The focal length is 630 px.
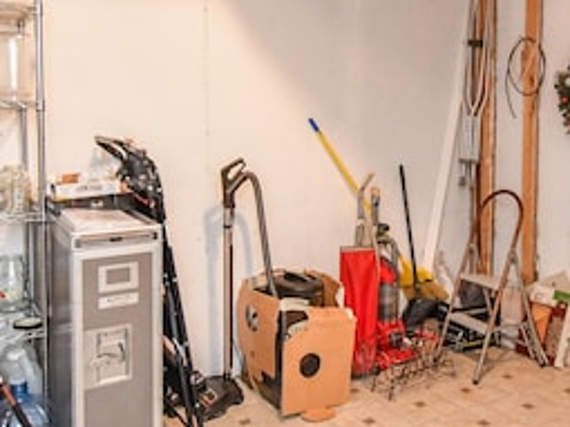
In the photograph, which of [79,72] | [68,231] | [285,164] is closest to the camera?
[68,231]

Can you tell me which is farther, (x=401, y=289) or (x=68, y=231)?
(x=401, y=289)

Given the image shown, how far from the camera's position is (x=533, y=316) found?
377 cm

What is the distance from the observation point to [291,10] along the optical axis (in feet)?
11.6

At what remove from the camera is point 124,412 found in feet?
8.52

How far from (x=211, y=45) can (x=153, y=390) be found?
1715 mm

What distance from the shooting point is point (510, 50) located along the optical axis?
3948 mm

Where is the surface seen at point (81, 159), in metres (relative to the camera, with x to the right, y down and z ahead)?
(-0.94, -0.28, 3.17)

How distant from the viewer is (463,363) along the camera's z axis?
3.73 metres

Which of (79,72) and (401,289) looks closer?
(79,72)

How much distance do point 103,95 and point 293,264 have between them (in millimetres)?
1420

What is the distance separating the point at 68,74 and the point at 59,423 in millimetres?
1499

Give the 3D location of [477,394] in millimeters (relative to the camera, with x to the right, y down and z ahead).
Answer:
(1017, 930, 3336)

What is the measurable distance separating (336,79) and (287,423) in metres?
1.90

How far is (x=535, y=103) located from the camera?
380cm

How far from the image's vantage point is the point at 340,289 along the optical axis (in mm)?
3622

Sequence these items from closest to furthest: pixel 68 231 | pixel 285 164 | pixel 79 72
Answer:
1. pixel 68 231
2. pixel 79 72
3. pixel 285 164

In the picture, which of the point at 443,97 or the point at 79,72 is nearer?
the point at 79,72

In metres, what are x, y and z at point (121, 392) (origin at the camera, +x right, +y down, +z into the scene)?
(-0.59, 0.65, 2.59)

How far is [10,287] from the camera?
9.82 feet

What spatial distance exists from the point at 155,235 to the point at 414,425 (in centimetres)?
152

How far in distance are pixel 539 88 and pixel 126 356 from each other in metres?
2.82

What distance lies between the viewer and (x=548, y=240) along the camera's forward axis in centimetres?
384
